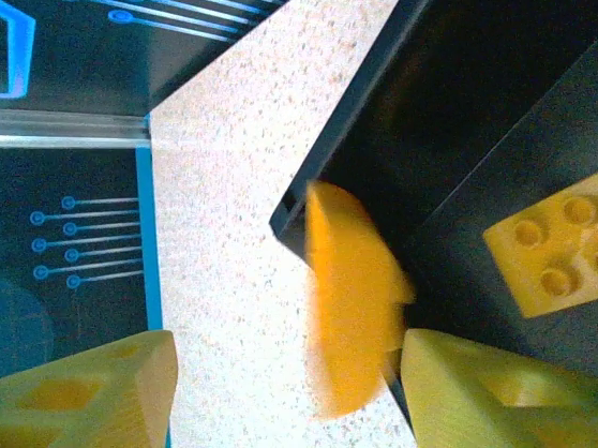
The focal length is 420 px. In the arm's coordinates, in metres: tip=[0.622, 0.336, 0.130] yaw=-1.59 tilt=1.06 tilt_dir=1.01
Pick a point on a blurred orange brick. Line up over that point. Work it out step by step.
Blurred orange brick: at (349, 297)
Going straight down, the gripper lands at: (520, 292)
Gap right in the picture ≈ -0.007 m
Gap up in the picture ≈ 0.007 m
Picture right, in the arm's axes = (cos(yaw), sin(yaw)) = (cos(-1.59), sin(-1.59)) = (-0.019, -1.000)
Picture up, in the arm's axes = (-sin(yaw), cos(yaw)) = (1.000, -0.019)
Move = gap right * picture right + gap up * picture up = -0.007 * (-0.019, -1.000) + 0.007 * (1.000, -0.019) = (0.007, 0.007) m
New position = tip + move = (0.622, 0.336) + (0.007, 0.007) = (0.629, 0.343) m
Length of the move = sqrt(0.007^2 + 0.007^2) = 0.010 m
Lined up to begin with (within 0.02 m)? 0.010 < 0.02, so yes
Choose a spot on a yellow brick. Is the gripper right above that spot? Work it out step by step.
Yellow brick: at (565, 238)
Going straight down, the gripper lands at: (520, 292)
Gap right in the picture ≈ 0.017 m
Gap up in the picture ≈ 0.020 m
Picture right, in the arm's axes = (cos(yaw), sin(yaw)) = (cos(-1.59), sin(-1.59)) = (-0.019, -1.000)
Picture up, in the arm's axes = (-sin(yaw), cos(yaw)) = (1.000, -0.019)
Move = gap right * picture right + gap up * picture up = 0.017 * (-0.019, -1.000) + 0.020 * (1.000, -0.019) = (0.020, -0.017) m
New position = tip + move = (0.622, 0.336) + (0.020, -0.017) = (0.642, 0.319) m
Length of the move = sqrt(0.020^2 + (-0.017)^2) = 0.026 m
Lined up (within 0.02 m)? 0.026 >= 0.02, so no
